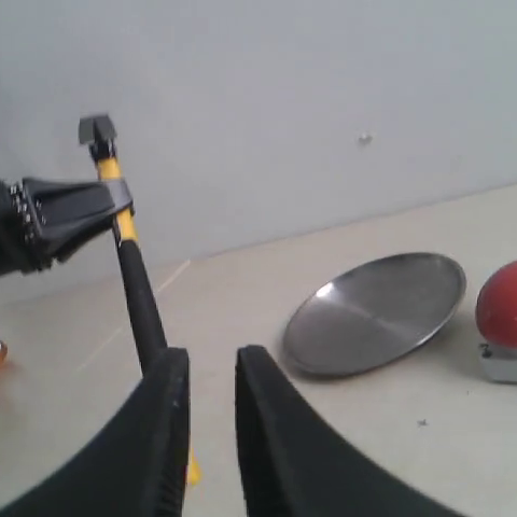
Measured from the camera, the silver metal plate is 57.7 centimeters away.
